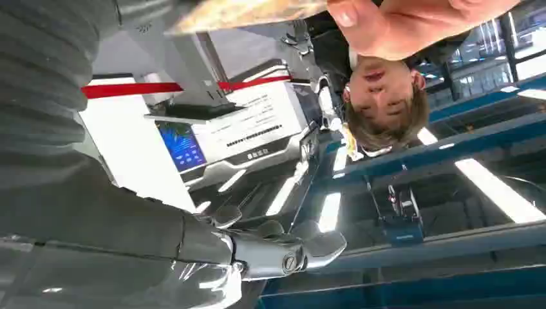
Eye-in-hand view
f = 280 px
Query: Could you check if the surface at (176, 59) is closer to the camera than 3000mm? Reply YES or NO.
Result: YES
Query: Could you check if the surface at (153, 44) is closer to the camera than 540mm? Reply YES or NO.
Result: NO
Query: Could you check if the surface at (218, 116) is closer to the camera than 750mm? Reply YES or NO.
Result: NO
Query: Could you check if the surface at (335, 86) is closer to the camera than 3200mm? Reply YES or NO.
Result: YES
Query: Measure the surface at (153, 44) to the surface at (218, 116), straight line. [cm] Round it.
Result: 44
